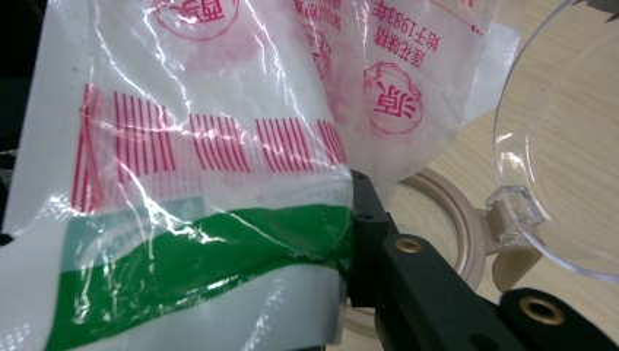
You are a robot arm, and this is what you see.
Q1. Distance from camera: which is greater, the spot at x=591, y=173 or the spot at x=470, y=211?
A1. The spot at x=591, y=173

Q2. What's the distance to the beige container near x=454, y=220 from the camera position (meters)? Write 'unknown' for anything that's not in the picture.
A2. ~0.136 m

